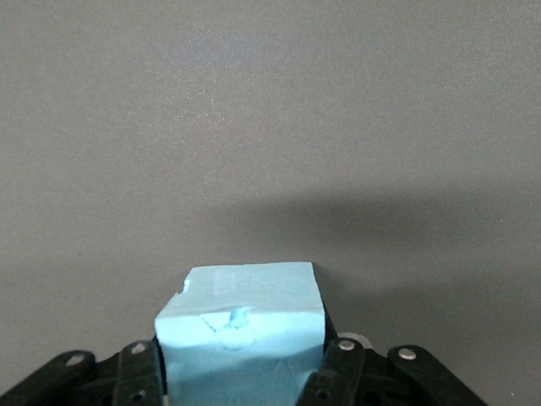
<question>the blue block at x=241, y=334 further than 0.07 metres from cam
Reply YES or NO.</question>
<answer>YES</answer>
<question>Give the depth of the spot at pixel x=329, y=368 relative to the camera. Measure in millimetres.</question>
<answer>About 99 millimetres.</answer>
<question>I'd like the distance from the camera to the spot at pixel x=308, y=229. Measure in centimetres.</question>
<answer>It's 16.2 centimetres away.</answer>
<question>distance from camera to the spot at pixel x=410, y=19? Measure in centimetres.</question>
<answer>14.5 centimetres, roughly.</answer>
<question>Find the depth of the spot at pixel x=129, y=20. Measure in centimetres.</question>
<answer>About 15.3 centimetres from the camera.</answer>
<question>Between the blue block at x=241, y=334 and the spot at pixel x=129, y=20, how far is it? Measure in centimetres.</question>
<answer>Looks like 14.9 centimetres.</answer>
